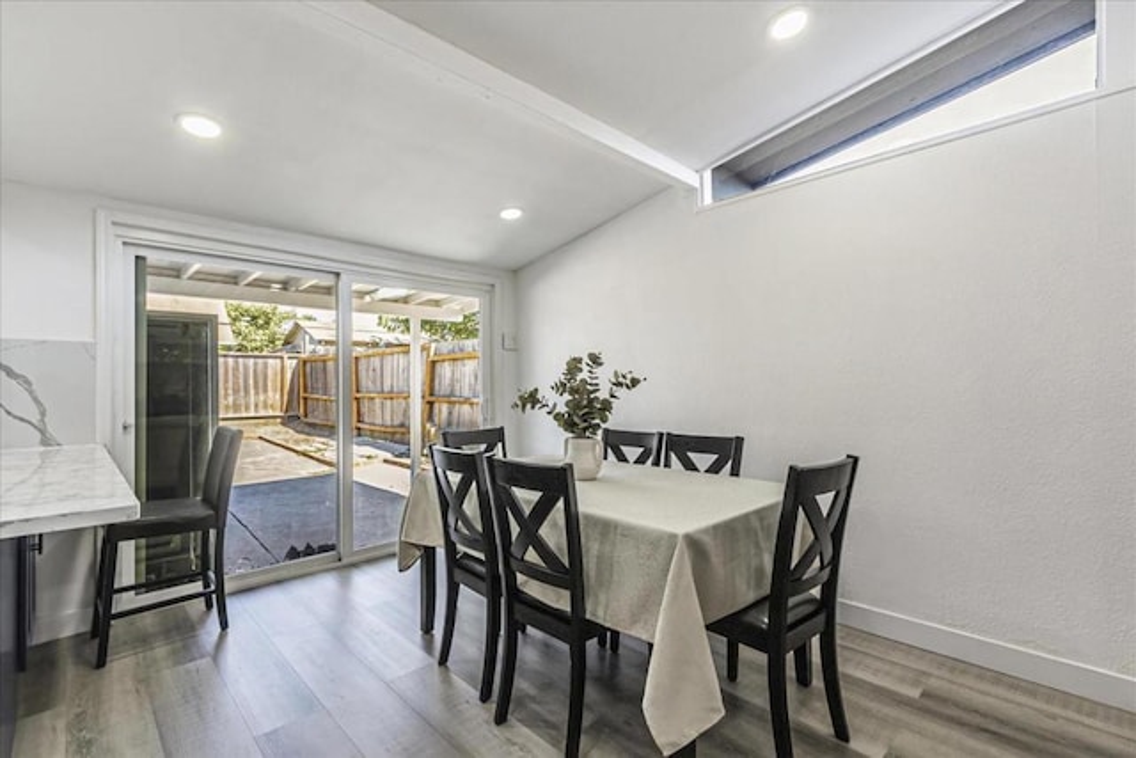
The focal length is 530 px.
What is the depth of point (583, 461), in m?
2.307
